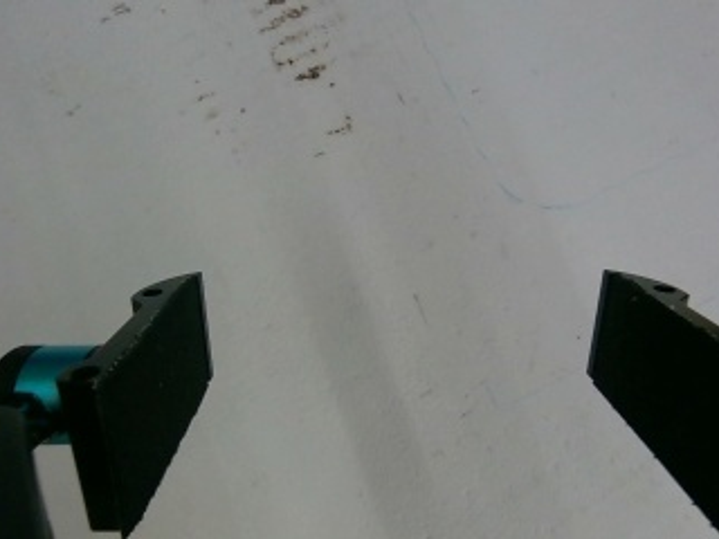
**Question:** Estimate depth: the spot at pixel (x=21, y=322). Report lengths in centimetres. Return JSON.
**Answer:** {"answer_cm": 21.9}

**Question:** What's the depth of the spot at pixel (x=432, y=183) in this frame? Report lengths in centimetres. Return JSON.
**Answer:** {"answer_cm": 24.5}

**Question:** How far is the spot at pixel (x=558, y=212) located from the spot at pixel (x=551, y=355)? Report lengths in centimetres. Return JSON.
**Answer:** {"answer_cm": 7.2}

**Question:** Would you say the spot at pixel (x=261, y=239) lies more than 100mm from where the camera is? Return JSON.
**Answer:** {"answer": true}

